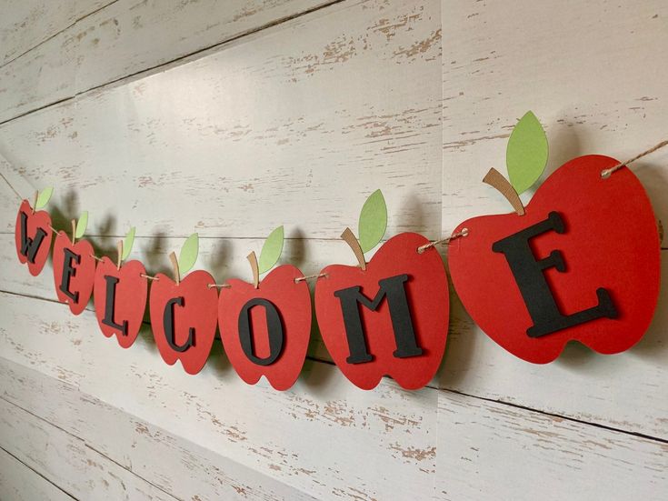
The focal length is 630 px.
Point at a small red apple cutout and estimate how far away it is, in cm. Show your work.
Position in the image: (563, 263)
Endpoints: (468, 312), (653, 215)
Span in pixels = sqrt((653 - 468)^2 + (312 - 215)^2) = 209 px
True span ≈ 11.9 cm
Distance from the camera = focal length * true span / span in pixels = 630 * 11.9 / 209 = 35.9 cm
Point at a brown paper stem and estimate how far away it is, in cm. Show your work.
Position in the image: (504, 189)
Endpoints: (489, 170), (523, 215)
Span in pixels = sqrt((523 - 489)^2 + (215 - 170)^2) = 56 px
True span ≈ 3.4 cm
Distance from the camera = focal length * true span / span in pixels = 630 * 3.4 / 56 = 38.2 cm
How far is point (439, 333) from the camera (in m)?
0.41
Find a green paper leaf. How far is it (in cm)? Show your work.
Position in the image: (526, 153)
Endpoints: (521, 193), (532, 112)
Span in pixels = sqrt((532 - 521)^2 + (193 - 112)^2) = 82 px
True span ≈ 4.9 cm
Distance from the camera = focal length * true span / span in pixels = 630 * 4.9 / 82 = 37.6 cm
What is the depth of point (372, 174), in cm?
46.0
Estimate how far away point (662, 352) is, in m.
0.35
